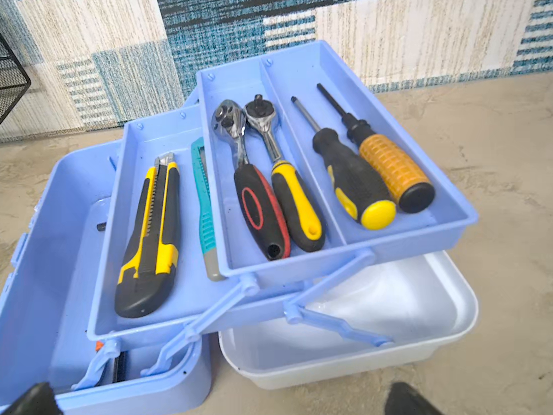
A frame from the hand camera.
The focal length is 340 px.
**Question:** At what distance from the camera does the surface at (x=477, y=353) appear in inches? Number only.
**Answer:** 10.2

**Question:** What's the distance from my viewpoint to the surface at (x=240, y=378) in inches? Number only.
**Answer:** 10.0

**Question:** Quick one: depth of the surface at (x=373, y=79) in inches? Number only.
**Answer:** 20.9

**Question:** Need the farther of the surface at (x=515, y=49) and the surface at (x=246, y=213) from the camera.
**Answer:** surface at (x=515, y=49)

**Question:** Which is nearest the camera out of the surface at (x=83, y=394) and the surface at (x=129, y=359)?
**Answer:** surface at (x=83, y=394)

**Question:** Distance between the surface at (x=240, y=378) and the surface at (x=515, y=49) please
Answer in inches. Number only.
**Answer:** 20.6

